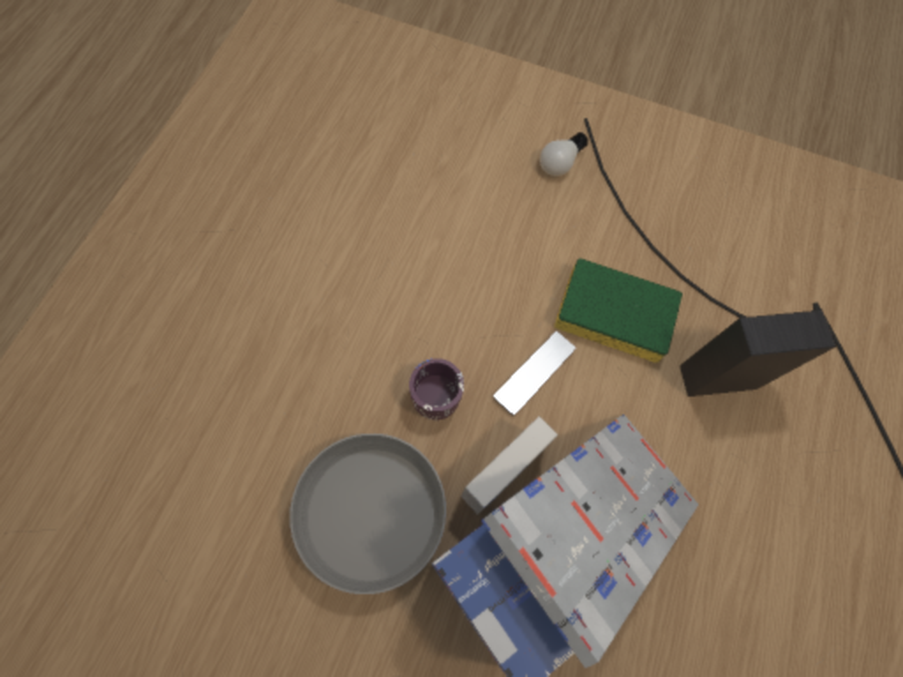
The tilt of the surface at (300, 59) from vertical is 90 degrees.
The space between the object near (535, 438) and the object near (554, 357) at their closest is 0.018 meters.
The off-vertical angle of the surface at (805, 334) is 90 degrees.
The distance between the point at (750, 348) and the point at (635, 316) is 0.116 meters.
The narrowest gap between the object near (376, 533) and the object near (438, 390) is 0.030 meters.
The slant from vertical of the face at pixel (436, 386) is 89 degrees.
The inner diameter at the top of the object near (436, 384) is 0.038 meters.
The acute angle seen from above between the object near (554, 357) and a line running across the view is 47 degrees.
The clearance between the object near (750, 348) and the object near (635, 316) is 0.019 meters.
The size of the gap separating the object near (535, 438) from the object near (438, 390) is 0.054 meters.
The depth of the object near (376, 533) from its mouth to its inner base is 0.028 meters.
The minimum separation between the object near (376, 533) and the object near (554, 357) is 0.083 meters.
